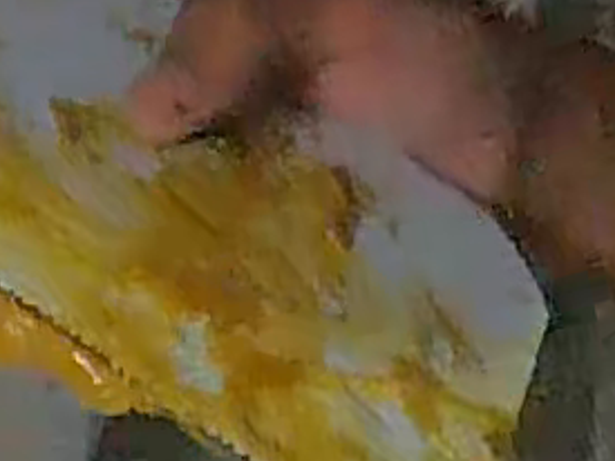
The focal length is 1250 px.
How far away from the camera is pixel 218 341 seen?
215 mm

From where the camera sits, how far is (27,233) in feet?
0.692

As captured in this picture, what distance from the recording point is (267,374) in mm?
216

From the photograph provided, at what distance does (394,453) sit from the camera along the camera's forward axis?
218 millimetres

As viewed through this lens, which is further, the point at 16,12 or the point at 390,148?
the point at 390,148

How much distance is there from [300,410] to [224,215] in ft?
0.148

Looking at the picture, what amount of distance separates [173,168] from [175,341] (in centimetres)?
4.6

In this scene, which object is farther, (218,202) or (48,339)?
(218,202)

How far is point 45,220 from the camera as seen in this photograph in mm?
216

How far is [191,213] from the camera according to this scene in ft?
0.775

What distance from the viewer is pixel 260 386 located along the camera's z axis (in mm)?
213

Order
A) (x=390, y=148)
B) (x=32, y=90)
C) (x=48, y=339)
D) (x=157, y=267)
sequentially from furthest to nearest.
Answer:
1. (x=390, y=148)
2. (x=32, y=90)
3. (x=157, y=267)
4. (x=48, y=339)

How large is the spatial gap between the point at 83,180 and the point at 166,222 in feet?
0.057

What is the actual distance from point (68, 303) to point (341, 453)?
0.172 feet

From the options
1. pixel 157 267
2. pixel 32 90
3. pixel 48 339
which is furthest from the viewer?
pixel 32 90

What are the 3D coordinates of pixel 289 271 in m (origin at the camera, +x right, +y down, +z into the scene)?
(-0.003, 0.008, 0.240)

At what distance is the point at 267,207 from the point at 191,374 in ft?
0.172

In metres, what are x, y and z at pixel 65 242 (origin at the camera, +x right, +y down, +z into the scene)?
(-0.042, 0.002, 0.215)

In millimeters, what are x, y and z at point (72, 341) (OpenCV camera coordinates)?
(-38, 18, 200)

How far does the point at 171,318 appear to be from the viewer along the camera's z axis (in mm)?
213

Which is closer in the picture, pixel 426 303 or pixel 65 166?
pixel 65 166

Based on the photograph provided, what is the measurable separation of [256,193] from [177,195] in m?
0.019

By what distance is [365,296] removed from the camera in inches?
9.78
